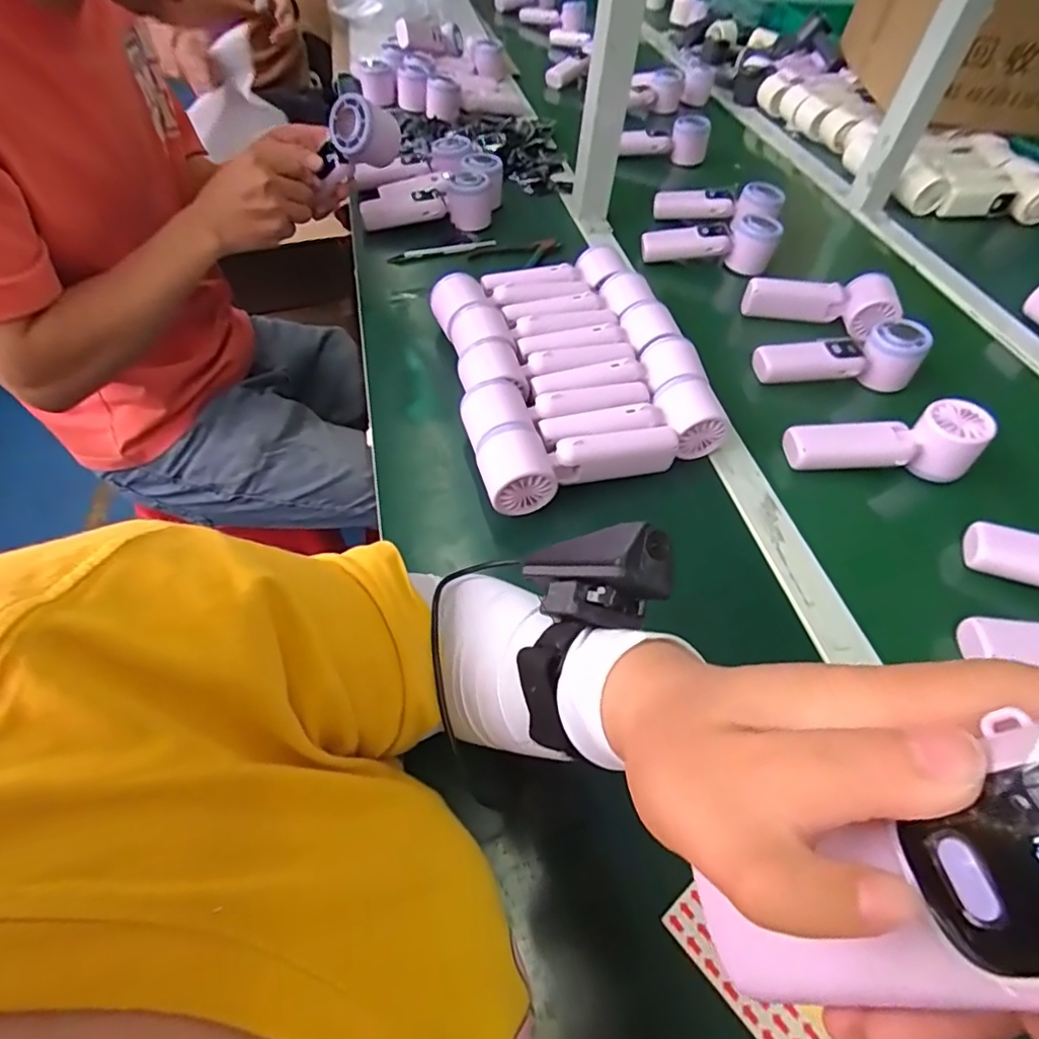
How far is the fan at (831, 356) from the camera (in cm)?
60.1
